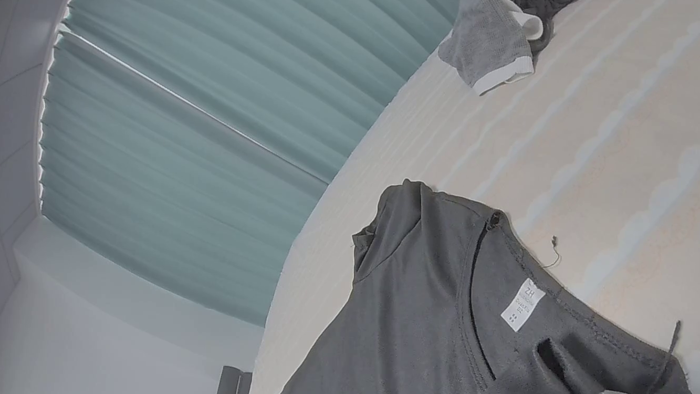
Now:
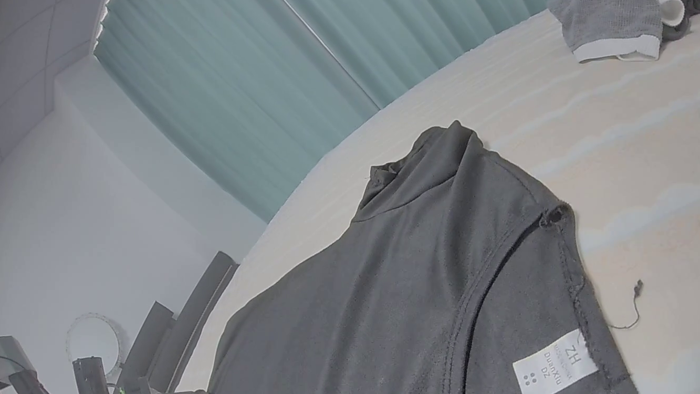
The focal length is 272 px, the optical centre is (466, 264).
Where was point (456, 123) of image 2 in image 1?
[406, 180]
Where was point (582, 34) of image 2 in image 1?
[473, 72]
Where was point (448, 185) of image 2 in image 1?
[418, 227]
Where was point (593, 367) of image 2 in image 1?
[542, 293]
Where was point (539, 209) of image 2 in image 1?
[483, 220]
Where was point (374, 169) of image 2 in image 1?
[355, 237]
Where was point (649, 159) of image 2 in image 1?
[541, 158]
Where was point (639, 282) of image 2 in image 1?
[554, 237]
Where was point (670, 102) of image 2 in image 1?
[547, 108]
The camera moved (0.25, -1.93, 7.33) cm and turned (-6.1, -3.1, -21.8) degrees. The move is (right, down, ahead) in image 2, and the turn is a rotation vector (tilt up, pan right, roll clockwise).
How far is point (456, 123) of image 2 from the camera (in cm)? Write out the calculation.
Match in image 1: (406, 180)
Lens distortion: too large to triangulate
Depth ≈ 27.3 cm
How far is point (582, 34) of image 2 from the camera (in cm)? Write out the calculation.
Match in image 1: (473, 72)
Lens distortion: too large to triangulate
Depth ≈ 25.9 cm
